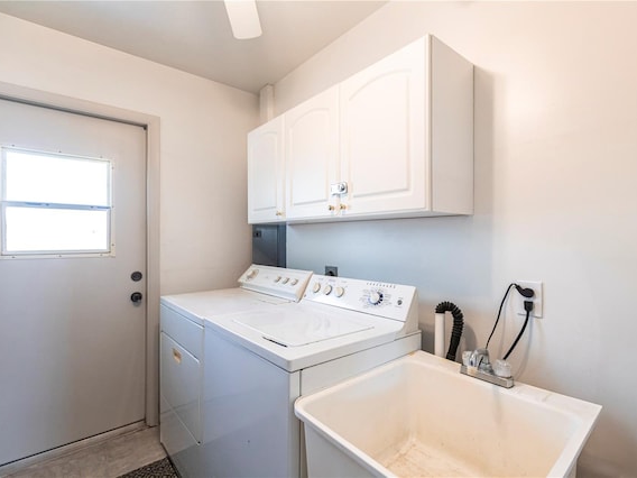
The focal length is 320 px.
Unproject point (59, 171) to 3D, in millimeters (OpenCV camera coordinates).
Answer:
(-1530, -403, 1987)

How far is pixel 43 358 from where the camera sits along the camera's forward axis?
193 centimetres

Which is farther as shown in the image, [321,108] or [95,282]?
[95,282]

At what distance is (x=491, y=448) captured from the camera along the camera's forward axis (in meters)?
0.97

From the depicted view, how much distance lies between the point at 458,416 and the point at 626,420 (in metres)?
0.48

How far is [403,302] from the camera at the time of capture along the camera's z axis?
1.32 m

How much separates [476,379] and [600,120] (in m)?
0.91

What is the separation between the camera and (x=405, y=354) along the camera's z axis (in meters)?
1.26

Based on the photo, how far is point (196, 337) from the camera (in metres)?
1.50

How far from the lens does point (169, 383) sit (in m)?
1.83

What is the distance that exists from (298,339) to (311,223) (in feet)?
3.69

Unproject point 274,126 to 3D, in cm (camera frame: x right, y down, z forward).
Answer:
(-26, -67, 194)

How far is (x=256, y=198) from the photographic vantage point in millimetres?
2123

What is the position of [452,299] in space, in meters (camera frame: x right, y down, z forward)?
(0.58, 0.26, 1.37)

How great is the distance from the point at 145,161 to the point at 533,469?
254cm

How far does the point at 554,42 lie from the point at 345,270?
1345mm

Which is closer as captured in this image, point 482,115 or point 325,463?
point 325,463

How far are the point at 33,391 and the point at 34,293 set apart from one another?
552 mm

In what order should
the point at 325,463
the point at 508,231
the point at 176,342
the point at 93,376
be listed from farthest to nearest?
1. the point at 93,376
2. the point at 176,342
3. the point at 508,231
4. the point at 325,463

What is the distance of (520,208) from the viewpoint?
1165 mm

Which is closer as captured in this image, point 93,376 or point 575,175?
point 575,175

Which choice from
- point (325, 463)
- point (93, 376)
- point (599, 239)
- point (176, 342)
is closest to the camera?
point (325, 463)

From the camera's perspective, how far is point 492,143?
4.10 feet
